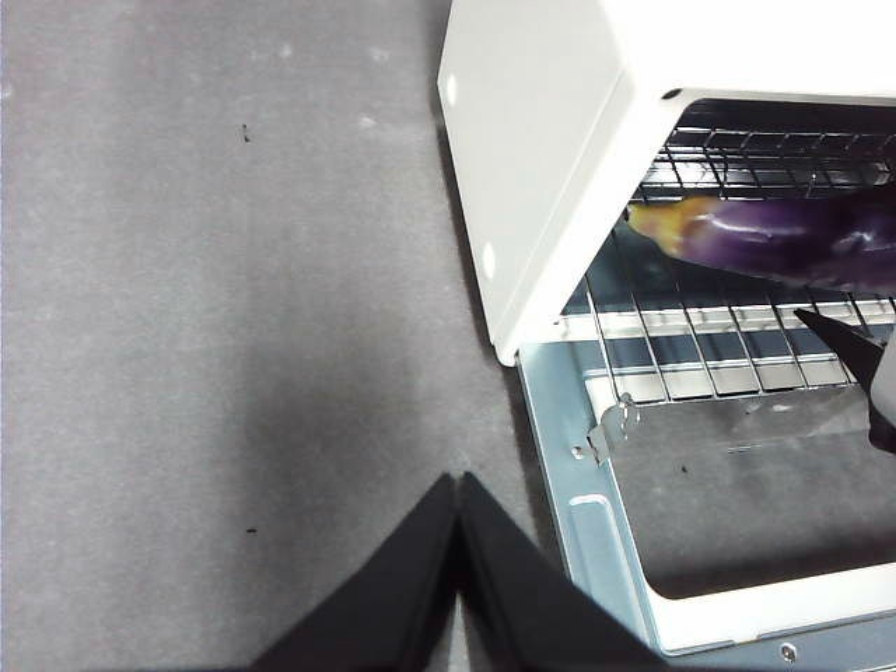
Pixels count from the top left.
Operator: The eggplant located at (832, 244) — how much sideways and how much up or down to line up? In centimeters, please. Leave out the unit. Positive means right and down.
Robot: +15.4, -1.4
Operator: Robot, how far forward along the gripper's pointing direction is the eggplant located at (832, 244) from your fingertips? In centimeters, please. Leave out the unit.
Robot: 15.8
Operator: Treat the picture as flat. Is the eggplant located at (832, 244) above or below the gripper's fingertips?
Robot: above
